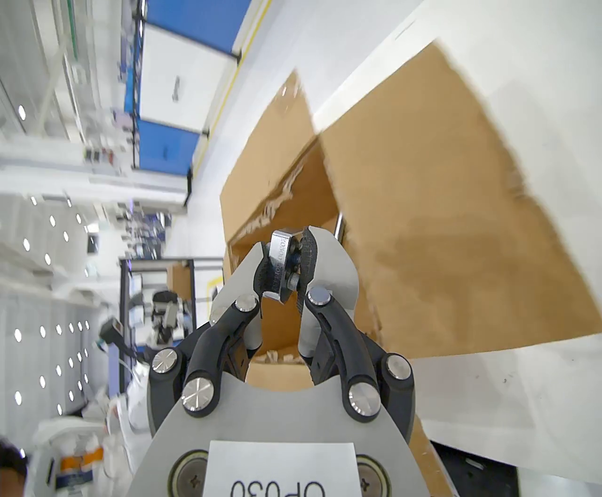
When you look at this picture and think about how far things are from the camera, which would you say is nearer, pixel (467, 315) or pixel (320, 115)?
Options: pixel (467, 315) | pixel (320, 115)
pixel (467, 315)
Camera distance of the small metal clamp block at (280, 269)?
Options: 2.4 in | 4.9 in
4.9 in
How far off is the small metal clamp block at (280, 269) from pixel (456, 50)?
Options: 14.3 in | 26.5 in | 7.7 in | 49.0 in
14.3 in
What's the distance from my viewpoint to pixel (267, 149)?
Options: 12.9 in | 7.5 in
12.9 in
